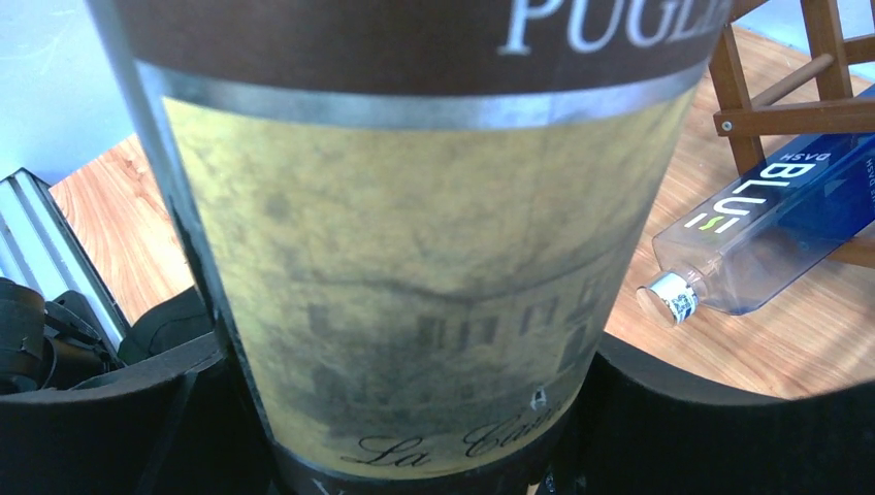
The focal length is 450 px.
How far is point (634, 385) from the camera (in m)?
0.07
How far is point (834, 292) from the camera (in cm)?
36.2
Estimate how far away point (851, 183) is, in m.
0.30
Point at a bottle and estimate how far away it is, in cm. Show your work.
Pixel: (791, 210)
Edges: (731, 183), (798, 276)
Span in pixels = sqrt((798 - 731)^2 + (276 - 183)^2) = 115 px
Real span ≈ 7.9 cm
Distance = focal length * real span / span in pixels = 450 * 7.9 / 115 = 30.9 cm
